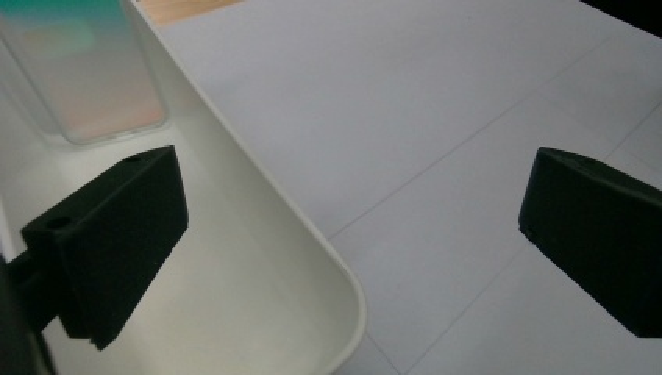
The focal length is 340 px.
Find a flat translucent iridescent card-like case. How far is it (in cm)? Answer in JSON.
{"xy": [86, 74], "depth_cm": 23.8}
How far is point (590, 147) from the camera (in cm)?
31.6
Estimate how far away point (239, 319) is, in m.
0.200
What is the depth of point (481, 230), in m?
0.254
